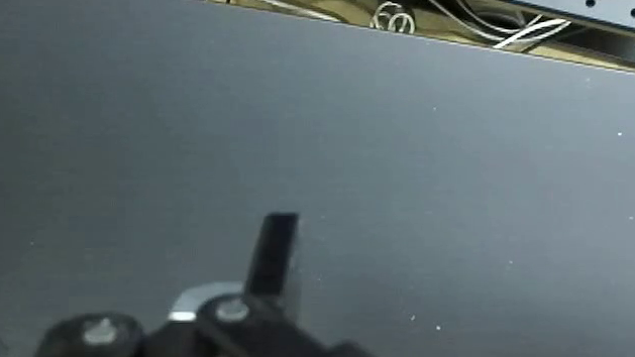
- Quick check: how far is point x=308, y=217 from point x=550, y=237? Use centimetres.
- 18.2 cm
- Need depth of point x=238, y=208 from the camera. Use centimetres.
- 59.5 cm
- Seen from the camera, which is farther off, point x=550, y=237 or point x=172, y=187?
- Point x=172, y=187
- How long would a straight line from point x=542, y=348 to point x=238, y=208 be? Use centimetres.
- 25.5 cm
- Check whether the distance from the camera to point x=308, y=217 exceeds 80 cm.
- Nope
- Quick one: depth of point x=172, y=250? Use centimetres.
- 61.8 cm
